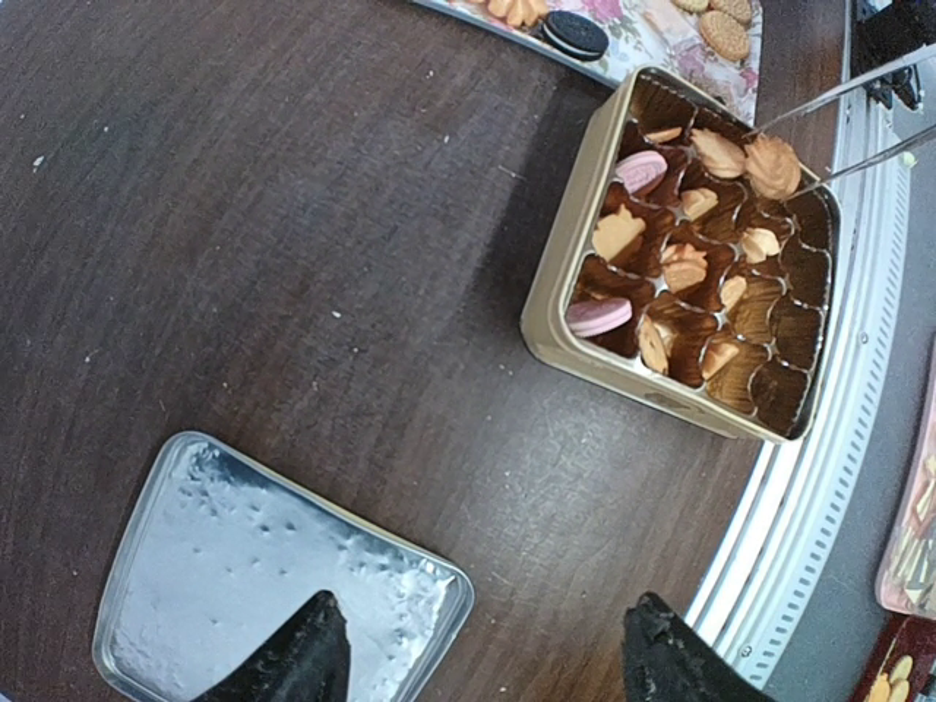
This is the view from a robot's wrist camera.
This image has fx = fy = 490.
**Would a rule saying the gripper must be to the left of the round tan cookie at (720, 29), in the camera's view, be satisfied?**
yes

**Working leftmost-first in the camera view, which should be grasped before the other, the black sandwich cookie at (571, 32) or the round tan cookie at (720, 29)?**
the black sandwich cookie

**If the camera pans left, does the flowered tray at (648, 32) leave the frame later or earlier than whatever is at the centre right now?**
earlier

